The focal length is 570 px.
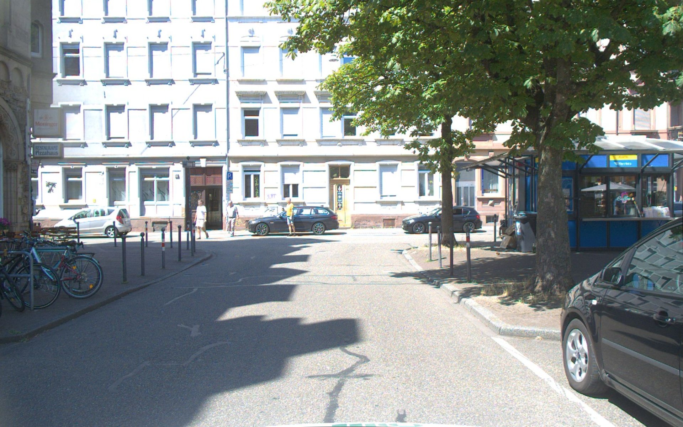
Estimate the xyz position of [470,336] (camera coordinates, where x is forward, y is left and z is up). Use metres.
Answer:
(7.03, -1.52, -1.47)

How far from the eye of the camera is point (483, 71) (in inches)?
385

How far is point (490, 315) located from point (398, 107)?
982 centimetres

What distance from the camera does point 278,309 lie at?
8.95 meters

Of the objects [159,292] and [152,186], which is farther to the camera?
[152,186]

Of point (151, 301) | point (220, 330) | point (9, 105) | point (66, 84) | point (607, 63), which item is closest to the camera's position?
point (220, 330)

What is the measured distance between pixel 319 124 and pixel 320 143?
44.9 inches

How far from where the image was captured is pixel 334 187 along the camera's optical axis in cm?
3543

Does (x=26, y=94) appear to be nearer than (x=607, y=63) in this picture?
No

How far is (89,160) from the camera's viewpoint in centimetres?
3473

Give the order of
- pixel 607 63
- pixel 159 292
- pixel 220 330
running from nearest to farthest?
pixel 220 330, pixel 607 63, pixel 159 292

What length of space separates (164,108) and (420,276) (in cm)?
2657

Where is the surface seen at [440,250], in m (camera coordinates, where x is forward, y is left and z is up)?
(16.66, -2.70, -1.11)

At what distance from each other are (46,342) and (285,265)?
27.5 feet

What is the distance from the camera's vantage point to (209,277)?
1328 cm

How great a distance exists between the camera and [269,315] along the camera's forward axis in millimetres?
8434

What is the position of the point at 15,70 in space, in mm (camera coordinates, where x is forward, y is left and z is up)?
(15420, 8899, 3564)

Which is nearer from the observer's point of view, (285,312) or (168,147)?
(285,312)

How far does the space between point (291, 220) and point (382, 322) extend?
22.1m

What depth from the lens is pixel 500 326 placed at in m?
7.40

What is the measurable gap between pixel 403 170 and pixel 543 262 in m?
26.2

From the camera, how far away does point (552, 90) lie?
9189 mm

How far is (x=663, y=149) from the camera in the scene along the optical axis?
48.7ft
